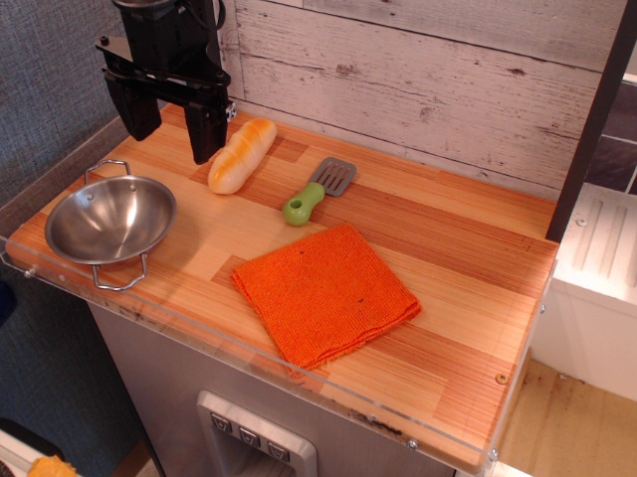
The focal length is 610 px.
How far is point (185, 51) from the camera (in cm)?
37.9
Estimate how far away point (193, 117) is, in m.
0.380
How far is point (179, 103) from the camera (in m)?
0.393
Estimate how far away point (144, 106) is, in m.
0.424
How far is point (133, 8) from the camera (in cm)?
33.8
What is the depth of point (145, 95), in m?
0.421
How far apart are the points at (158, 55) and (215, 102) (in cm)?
4.3
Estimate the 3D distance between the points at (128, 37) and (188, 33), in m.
0.036
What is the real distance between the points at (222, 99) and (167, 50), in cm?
4.3
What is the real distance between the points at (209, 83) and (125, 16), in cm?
6.1
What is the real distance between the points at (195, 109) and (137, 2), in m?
0.068
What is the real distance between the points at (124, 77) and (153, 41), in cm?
5.5
